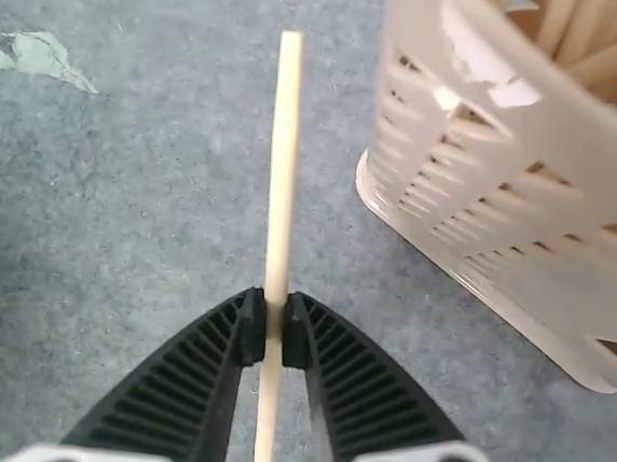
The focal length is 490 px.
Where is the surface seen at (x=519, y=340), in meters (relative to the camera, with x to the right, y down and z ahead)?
(0.090, 0.047, 0.208)

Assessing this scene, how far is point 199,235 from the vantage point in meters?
0.224

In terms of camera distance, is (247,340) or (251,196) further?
(251,196)

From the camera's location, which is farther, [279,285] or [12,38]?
[12,38]

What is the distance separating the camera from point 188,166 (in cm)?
22.9

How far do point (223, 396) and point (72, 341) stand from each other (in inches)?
6.10

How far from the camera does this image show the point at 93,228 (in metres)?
0.228

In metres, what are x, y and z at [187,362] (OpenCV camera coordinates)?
(-0.025, 0.027, 0.100)

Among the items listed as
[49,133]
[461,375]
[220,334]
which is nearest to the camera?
[220,334]

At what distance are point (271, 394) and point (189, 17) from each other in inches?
7.31

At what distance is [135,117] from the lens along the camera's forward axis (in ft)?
0.767

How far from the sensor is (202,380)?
3.82 inches

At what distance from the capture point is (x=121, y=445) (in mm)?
80

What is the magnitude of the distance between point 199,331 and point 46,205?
0.160 m

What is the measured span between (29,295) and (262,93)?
14.3 centimetres

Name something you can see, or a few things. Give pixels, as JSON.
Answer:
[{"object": "beige slotted plastic basket", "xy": [475, 183]}]

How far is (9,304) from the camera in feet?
0.744

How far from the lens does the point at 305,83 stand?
0.753ft
